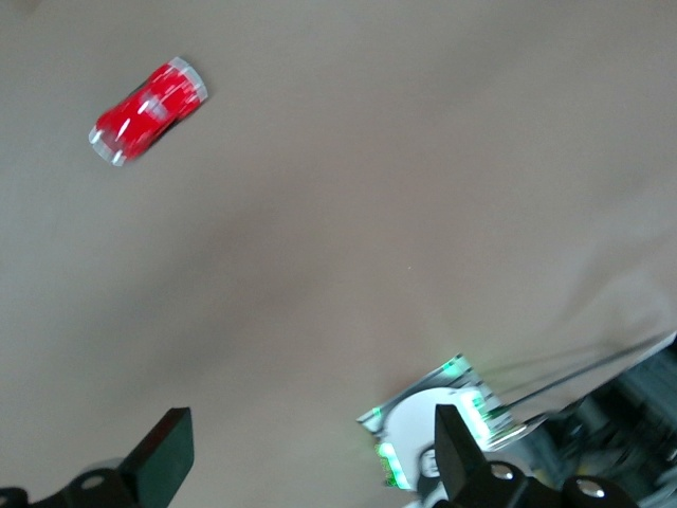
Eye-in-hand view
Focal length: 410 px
**Question:** How long is the toy from one end to the other?
1: 19.1 cm 2: 8.9 cm 3: 13.0 cm
**Answer:** 3

